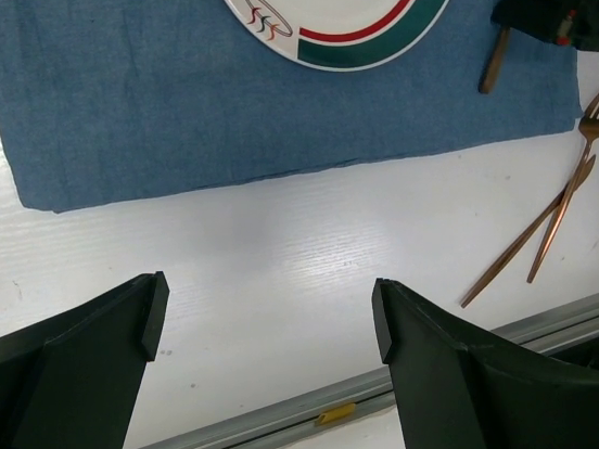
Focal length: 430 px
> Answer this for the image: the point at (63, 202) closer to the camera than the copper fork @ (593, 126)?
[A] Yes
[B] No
[A]
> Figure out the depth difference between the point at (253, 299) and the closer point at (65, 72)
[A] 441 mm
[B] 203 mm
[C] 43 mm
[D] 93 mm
[D]
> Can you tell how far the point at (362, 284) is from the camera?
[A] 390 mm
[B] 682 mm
[A]
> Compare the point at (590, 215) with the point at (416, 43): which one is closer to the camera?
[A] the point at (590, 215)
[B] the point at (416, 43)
[B]
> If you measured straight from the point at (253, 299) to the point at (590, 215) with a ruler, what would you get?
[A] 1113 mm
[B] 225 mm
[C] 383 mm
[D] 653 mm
[C]
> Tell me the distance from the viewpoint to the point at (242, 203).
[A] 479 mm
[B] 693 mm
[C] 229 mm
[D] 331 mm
[D]
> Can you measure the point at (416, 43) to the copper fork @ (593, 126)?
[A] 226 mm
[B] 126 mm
[A]
